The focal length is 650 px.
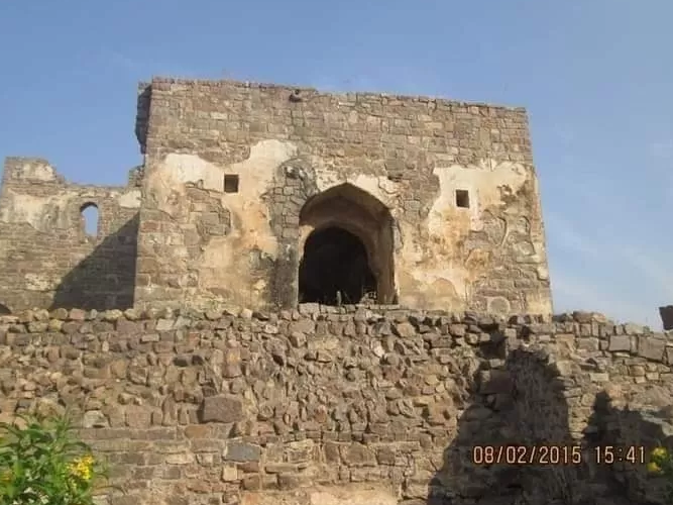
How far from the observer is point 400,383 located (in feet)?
21.5

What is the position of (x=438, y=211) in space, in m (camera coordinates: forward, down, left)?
(10.58, -0.67, -1.66)

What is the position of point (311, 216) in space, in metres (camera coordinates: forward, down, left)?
(10.89, -0.60, 0.42)

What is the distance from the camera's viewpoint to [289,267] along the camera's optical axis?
9.84m

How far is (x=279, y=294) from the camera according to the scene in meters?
9.67

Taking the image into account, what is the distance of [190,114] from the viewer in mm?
10189

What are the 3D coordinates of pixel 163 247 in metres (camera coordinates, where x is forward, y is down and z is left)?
(9.46, -0.07, 2.53)

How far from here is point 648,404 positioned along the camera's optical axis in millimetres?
5750

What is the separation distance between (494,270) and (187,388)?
592 cm

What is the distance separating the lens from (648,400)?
19.3ft

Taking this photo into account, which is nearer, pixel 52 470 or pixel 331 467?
pixel 52 470

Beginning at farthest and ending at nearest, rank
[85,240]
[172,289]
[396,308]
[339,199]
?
[85,240] > [339,199] > [172,289] > [396,308]

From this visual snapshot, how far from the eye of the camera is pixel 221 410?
20.2ft

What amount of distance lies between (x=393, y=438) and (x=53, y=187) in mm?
13575

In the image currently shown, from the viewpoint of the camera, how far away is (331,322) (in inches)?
263

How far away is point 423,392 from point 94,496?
3231 millimetres

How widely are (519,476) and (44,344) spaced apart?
4.85 meters

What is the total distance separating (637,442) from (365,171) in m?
6.25

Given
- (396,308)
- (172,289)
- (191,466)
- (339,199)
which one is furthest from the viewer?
(339,199)

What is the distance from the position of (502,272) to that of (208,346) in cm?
572

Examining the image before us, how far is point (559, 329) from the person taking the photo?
268 inches

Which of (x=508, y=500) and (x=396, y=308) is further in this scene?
(x=396, y=308)

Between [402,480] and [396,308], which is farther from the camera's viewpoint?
[396,308]
